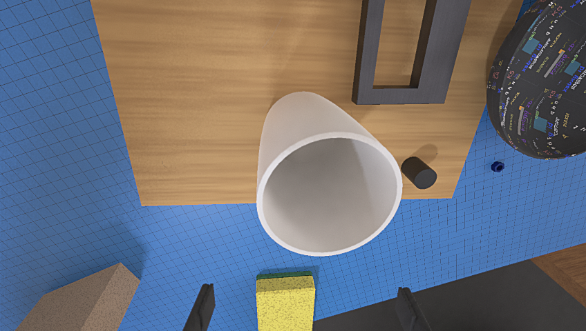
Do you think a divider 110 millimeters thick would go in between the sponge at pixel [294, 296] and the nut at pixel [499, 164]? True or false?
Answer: true
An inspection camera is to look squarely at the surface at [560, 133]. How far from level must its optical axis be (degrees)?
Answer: 40
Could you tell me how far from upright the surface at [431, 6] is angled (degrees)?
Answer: 0
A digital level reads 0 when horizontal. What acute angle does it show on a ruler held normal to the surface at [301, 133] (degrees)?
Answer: 0
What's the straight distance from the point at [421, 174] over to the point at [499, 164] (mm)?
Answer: 97
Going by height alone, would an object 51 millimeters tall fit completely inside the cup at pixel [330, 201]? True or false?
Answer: true
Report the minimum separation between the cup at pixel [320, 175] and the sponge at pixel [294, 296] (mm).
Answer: 136
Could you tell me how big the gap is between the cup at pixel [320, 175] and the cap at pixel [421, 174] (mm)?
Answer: 70
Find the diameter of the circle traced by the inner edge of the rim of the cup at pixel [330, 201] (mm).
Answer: 69
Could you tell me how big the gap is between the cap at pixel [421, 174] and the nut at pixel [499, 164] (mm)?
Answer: 75
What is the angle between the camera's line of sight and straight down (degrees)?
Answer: 28
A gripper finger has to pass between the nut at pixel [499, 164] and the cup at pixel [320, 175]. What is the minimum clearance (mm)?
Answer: 164
